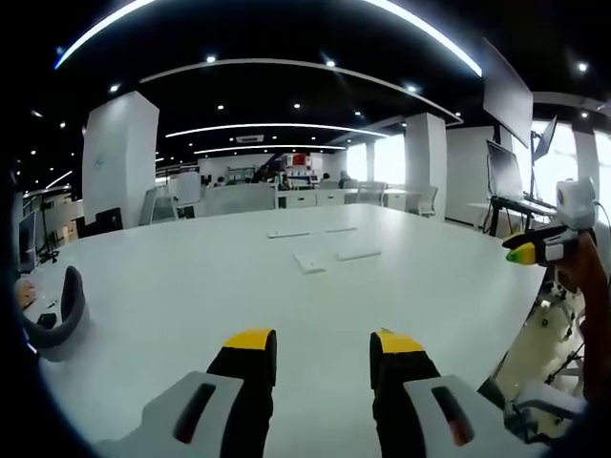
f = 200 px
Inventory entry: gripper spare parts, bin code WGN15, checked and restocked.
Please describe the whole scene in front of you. A wide white table fills most of the view, with several flat white pieces near its middle and my two yellow-tipped gripper fingers at the bottom. On the right there is another device with a yellow-green tip, along with some screens. Behind the table are white pillars, desks and bright windows under a dark ceiling with strip lights.
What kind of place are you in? I'm in a large open office or lab with a dark ceiling.
Judging by depth only, is the spot at x=303, y=140 nearer to the viewer than the spot at x=491, y=266? Nope.
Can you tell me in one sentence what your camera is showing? It shows my gripper's two yellow-tipped fingers over a large white table with a few flat white pieces on it, inside an open indoor workspace.
Guess how far the white table @ x=191, y=286 is from the lens. [cm] 30.1 centimetres.
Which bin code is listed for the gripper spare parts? The bin code listed is WGN15.
In this picture, how far from the camera is the spot at x=258, y=130 (cm)? 492.2 centimetres.
